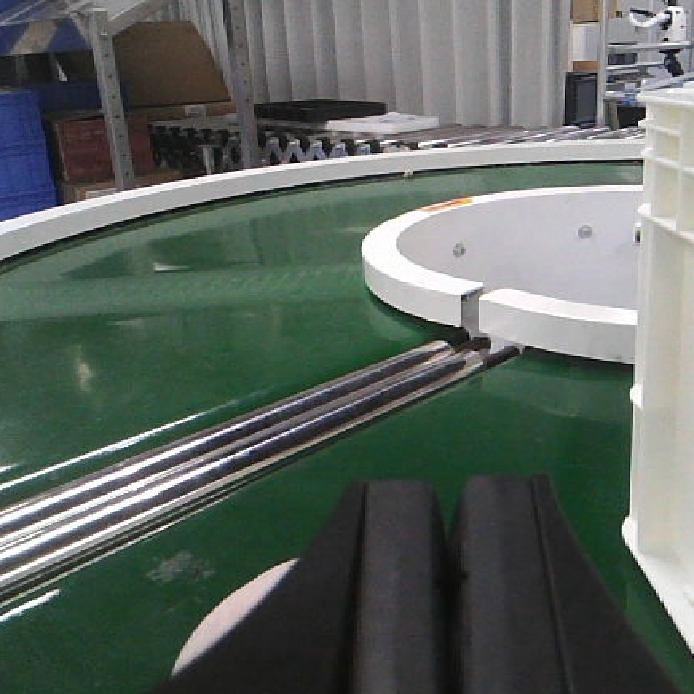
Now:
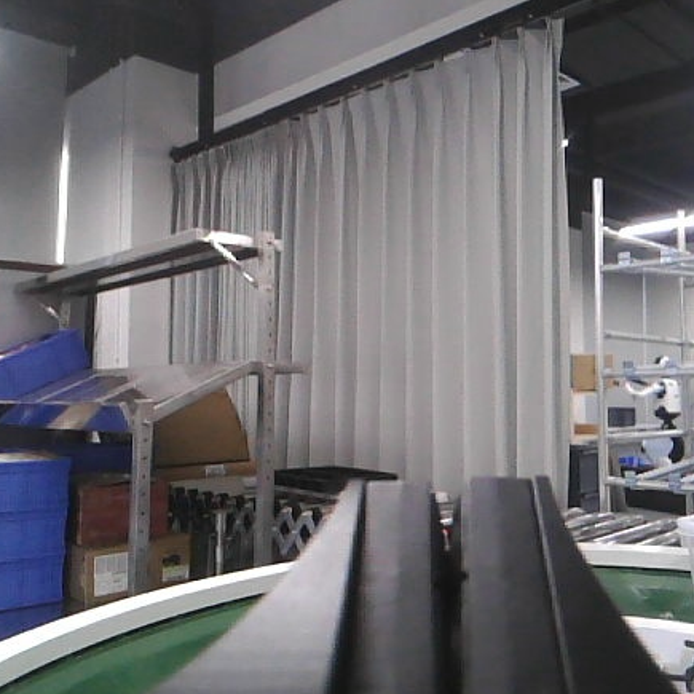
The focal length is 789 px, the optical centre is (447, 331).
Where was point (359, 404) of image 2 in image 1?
[339, 30]
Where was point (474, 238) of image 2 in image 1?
out of view
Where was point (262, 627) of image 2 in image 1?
on the gripper
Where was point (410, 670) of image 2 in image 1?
on the gripper
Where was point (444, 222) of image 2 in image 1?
out of view
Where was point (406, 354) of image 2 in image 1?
out of view
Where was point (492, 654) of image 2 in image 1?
on the gripper
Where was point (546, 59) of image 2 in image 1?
out of view
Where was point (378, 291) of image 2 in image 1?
out of view
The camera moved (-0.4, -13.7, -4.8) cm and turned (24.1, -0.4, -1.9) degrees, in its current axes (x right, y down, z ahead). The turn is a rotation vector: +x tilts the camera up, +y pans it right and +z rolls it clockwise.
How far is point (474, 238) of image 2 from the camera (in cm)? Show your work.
Same point in image 1: out of view, so can't triangulate
Depth ≈ 329.8 cm
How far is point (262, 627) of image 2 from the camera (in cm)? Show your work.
Same point in image 1: it moves with the camera, so can't triangulate
Depth ≈ 7.8 cm
